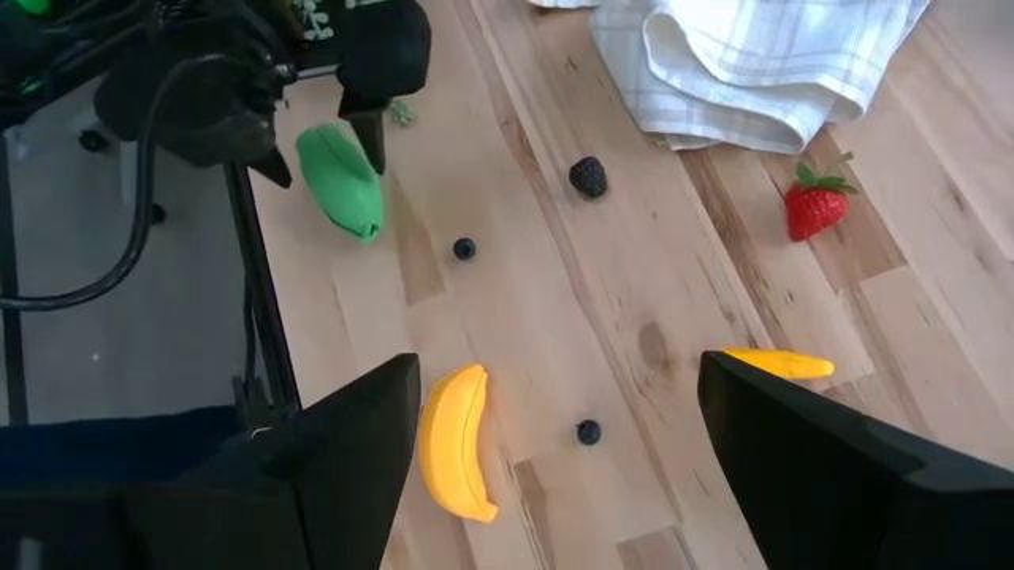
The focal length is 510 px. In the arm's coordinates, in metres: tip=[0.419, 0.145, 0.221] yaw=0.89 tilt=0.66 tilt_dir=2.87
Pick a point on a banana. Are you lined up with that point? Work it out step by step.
Banana: at (457, 436)
Going straight down, the gripper lands at: (641, 395)
Offset right in the image ≈ -0.109 m
Offset up in the image ≈ -0.025 m
Image right, in the arm's axes = (cos(yaw), sin(yaw)) = (cos(0.89), sin(0.89)) = (0.629, 0.777)
Image up, in the arm's axes = (-sin(yaw), cos(yaw)) = (-0.777, 0.629)
Move = offset right * image right + offset up * image up = -0.109 * (0.629, 0.777) + (-0.025) * (-0.777, 0.629) = (-0.049, -0.100) m
Goal = tip + move = (0.419, 0.145) + (-0.049, -0.100) = (0.370, 0.045) m
Distance to move = sqrt((-0.049)^2 + (-0.100)^2) = 0.111 m
Lined up (within 0.02 m)? 0.111 >= 0.02, so no
